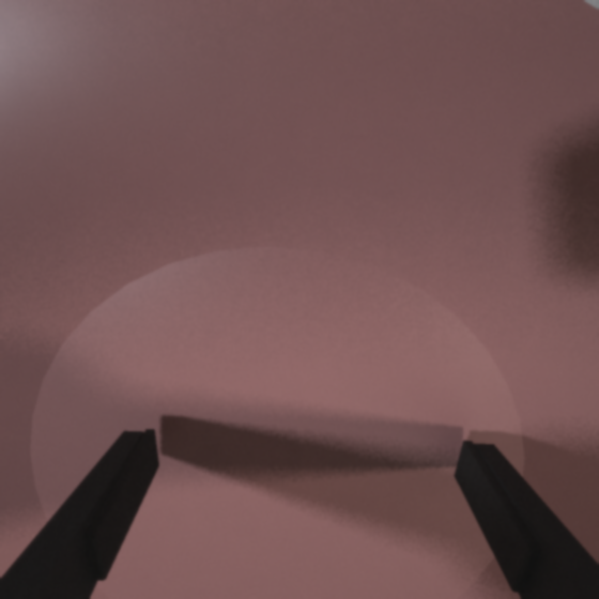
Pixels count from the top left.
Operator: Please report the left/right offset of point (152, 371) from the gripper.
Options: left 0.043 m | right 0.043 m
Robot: left 0.043 m
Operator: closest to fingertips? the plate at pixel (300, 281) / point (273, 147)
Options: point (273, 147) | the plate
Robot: the plate
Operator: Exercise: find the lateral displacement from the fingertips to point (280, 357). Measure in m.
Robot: left 0.008 m
